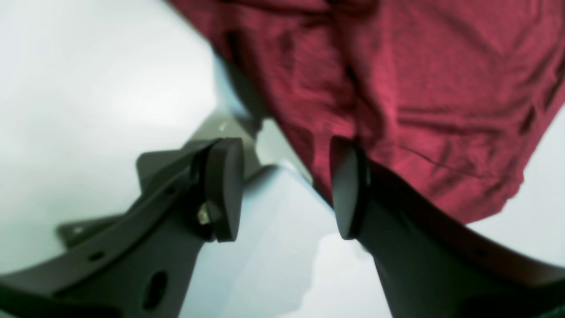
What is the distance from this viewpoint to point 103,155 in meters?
0.089

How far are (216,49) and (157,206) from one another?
60mm

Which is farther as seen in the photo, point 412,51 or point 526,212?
point 526,212

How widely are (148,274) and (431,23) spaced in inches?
6.84

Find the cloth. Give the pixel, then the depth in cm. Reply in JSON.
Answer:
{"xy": [419, 98], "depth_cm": 14.6}

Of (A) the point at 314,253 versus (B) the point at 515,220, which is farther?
(B) the point at 515,220

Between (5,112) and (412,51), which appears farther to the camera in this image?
(412,51)

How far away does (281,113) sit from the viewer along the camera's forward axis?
10.7cm

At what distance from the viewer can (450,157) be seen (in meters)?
0.168

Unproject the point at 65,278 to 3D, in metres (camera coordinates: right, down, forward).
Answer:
(-0.041, 0.022, 0.045)

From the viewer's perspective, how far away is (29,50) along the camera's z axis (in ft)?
0.241

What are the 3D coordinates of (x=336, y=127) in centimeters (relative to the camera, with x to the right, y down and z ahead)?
(2.5, -1.5, 11.6)

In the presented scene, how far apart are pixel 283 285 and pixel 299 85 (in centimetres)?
11.4

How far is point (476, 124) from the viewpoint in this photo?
16.7cm

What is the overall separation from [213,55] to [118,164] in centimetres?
5.5

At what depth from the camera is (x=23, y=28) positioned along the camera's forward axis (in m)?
0.071

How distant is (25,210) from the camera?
3.40 inches

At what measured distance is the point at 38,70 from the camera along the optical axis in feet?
0.247
